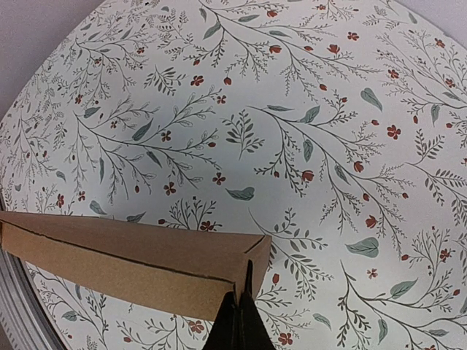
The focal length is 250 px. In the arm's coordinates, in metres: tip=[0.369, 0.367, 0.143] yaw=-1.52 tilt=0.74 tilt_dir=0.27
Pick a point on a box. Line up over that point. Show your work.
Box: at (171, 270)
Where the gripper would land: (264, 270)
Gap right in the image ≈ -0.025 m
Gap up in the image ≈ 0.013 m
Image right, in the arm's axes = (cos(yaw), sin(yaw)) = (cos(-1.52), sin(-1.52)) = (0.051, -0.999)
Image up, in the arm's axes = (-sin(yaw), cos(yaw)) = (0.999, 0.051)
Move = gap right × image right + gap up × image up = -0.025 × (0.051, -0.999) + 0.013 × (0.999, 0.051) = (0.012, 0.026) m
Target = tip + move = (0.369, 0.367) + (0.012, 0.026) = (0.381, 0.393) m
Length of the move = √(0.012² + 0.026²) = 0.029 m
Lined up before moving (within 0.02 m)? 0.029 ≥ 0.02, so no
